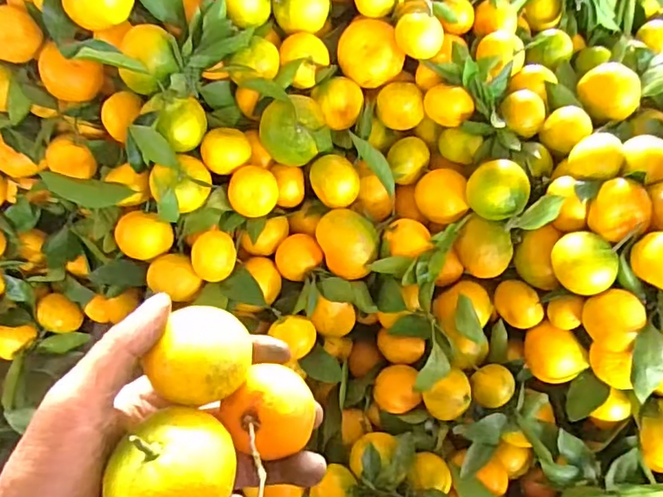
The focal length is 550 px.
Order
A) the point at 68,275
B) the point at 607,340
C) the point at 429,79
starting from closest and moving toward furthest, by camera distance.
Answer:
the point at 607,340 < the point at 429,79 < the point at 68,275

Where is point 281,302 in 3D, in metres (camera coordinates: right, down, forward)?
(-0.058, 0.062, 0.636)

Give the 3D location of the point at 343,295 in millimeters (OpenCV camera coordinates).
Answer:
(13, 51, 600)

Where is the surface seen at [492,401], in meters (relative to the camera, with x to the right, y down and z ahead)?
(0.182, 0.173, 0.620)

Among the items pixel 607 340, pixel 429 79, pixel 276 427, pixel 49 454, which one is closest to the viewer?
pixel 49 454

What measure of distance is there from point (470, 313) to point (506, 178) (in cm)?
14.6

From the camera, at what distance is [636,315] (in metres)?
0.537

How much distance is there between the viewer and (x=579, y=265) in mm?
545

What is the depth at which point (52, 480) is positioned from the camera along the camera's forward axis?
0.763ft

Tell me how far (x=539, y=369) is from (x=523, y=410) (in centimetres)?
5.0

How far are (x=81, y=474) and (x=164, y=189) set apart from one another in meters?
0.377

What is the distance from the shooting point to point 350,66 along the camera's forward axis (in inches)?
24.51

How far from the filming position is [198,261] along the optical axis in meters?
0.591

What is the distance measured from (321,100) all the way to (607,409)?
46.8cm

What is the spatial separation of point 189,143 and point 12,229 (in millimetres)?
309

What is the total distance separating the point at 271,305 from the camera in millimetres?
619

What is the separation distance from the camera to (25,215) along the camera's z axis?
710 mm

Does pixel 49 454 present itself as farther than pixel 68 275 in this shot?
No

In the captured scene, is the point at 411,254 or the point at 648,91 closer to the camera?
the point at 411,254

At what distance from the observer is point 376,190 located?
0.637 meters

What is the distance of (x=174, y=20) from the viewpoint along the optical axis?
598mm

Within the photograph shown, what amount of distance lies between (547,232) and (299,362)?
12.04 inches

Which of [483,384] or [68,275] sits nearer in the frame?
[483,384]
